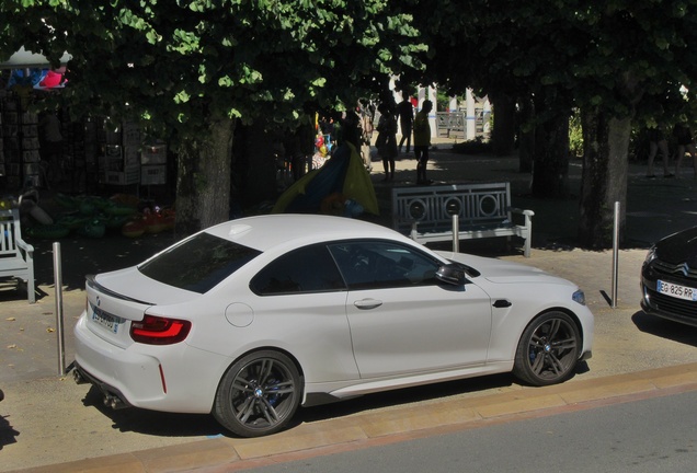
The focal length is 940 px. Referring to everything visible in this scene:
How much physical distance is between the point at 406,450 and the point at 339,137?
14.1 metres

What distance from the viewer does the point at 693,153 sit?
22.9 metres

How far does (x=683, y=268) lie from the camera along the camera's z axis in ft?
30.6

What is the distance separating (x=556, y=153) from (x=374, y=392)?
12.6 metres

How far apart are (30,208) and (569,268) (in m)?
7.81

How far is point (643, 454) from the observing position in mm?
6566

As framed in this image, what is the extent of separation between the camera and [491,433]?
23.0 ft

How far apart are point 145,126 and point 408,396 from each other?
4.36 m

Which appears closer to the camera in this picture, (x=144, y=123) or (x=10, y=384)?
(x=10, y=384)

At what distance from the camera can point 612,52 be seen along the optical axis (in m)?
11.9

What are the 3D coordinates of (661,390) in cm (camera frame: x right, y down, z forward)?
(269, 132, 806)

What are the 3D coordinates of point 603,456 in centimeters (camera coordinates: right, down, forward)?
(178, 153, 654)

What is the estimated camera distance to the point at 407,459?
254 inches

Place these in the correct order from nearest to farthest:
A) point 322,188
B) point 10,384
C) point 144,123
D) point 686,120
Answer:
point 10,384 → point 144,123 → point 686,120 → point 322,188

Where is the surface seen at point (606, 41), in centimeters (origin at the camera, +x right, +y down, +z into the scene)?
(329, -249, 1195)

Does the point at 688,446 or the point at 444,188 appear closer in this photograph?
the point at 688,446

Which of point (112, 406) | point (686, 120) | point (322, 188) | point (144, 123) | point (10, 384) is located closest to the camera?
point (112, 406)

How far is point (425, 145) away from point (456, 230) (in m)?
11.0

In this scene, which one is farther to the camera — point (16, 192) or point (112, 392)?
point (16, 192)

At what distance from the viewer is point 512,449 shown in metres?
6.67

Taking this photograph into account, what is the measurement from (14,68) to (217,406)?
28.6 feet

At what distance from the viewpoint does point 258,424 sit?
264 inches

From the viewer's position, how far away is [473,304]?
294 inches
